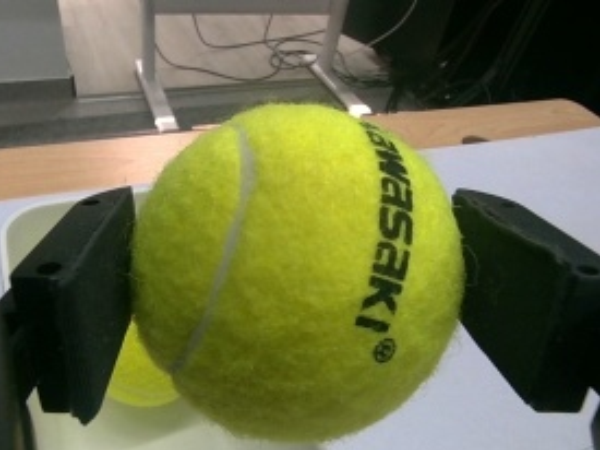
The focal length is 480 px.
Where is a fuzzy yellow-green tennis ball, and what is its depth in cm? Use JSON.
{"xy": [297, 265], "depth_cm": 6.5}
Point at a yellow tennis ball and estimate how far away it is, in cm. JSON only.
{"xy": [140, 387], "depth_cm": 23.6}
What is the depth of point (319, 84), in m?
2.094
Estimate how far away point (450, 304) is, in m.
0.076
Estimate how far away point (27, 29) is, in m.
1.507
